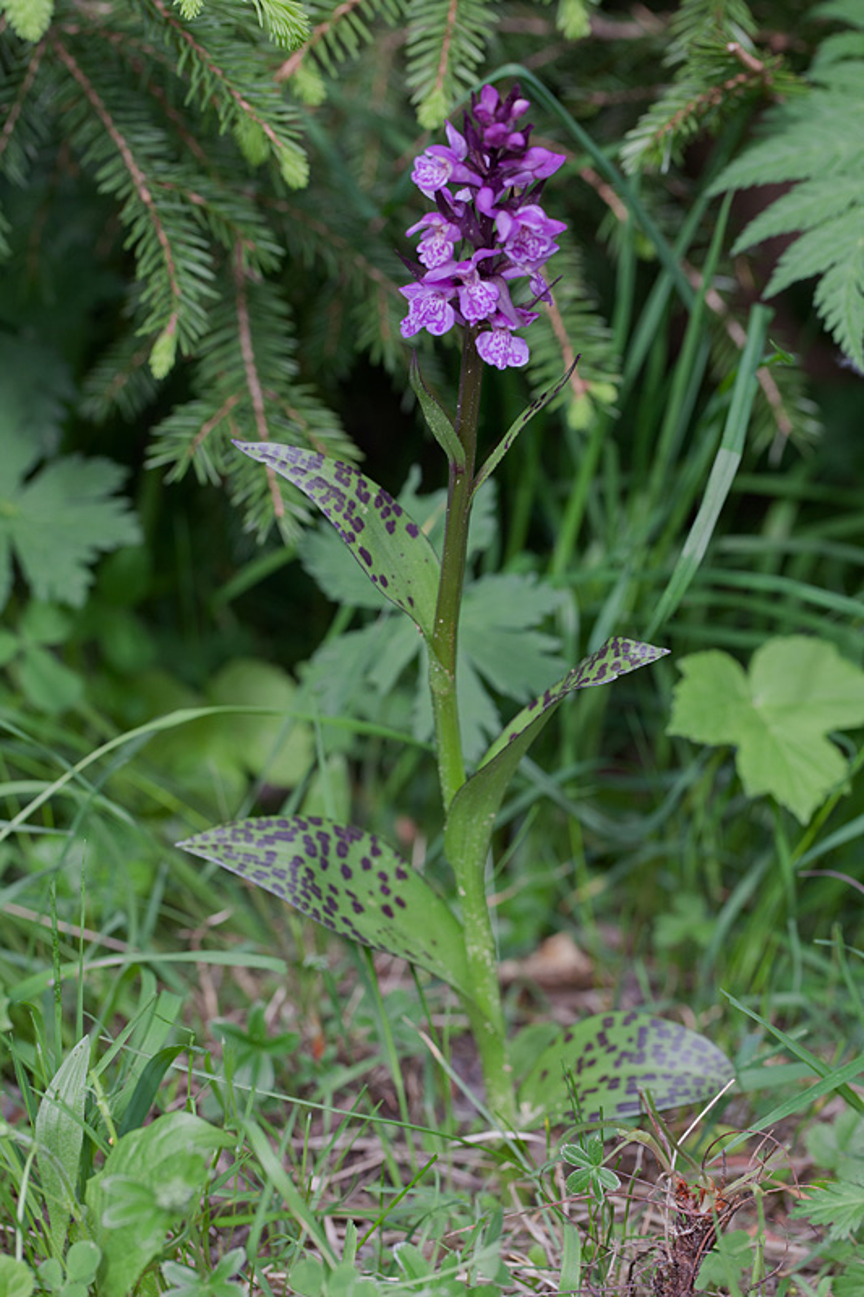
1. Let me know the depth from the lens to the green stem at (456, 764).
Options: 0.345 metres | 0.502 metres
0.345 metres
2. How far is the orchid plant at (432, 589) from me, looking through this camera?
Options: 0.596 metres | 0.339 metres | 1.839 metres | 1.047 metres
0.339 metres
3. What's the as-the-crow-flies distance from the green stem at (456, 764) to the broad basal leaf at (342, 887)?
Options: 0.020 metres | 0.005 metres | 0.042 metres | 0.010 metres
0.042 metres
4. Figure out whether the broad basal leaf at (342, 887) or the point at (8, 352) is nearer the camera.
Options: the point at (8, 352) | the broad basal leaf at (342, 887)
the broad basal leaf at (342, 887)
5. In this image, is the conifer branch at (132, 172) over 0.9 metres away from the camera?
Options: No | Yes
No
